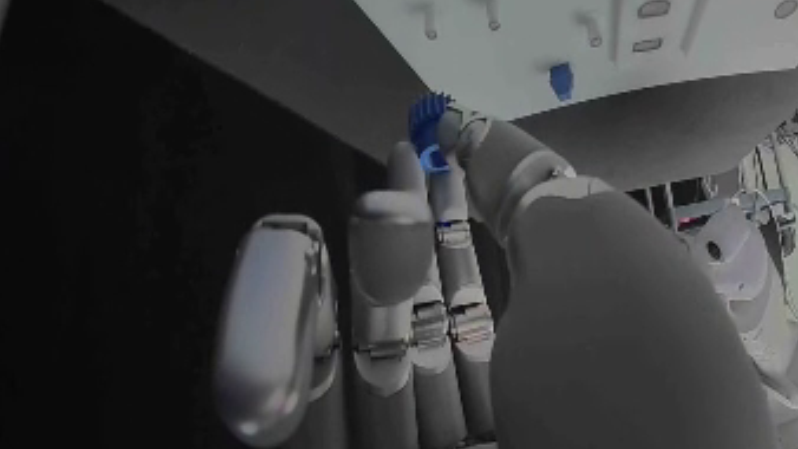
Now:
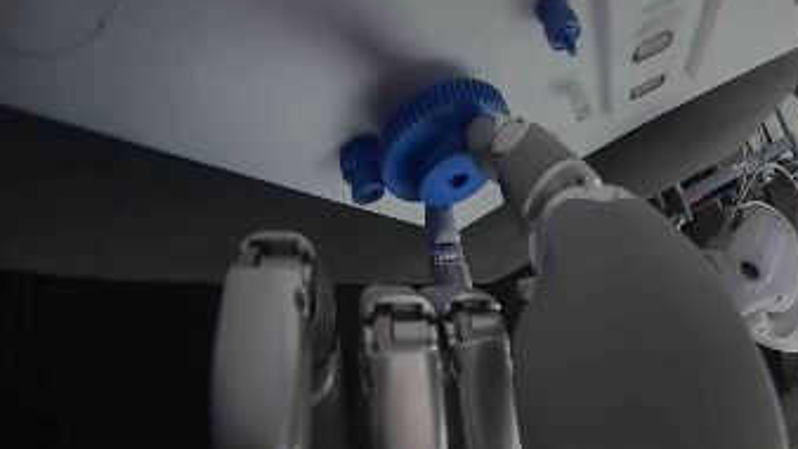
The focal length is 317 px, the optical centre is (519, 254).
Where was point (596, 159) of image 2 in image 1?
[598, 109]
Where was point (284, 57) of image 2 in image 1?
out of view
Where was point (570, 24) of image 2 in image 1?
out of view
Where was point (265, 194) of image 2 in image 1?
[346, 18]
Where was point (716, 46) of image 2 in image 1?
[706, 32]
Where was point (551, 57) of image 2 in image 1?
out of view
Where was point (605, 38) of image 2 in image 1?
out of view
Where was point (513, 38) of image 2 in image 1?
out of view
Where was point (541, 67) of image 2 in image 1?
out of view
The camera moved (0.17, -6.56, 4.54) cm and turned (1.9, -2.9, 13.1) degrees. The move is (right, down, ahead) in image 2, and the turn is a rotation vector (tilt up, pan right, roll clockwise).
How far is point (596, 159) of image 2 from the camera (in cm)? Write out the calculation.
Match in image 1: (598, 109)
Lens distortion: too large to triangulate
Depth by eye: about 29.3 cm
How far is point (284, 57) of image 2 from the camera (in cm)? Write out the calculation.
Match in image 1: out of view, so can't triangulate
Depth by eye: about 7.8 cm
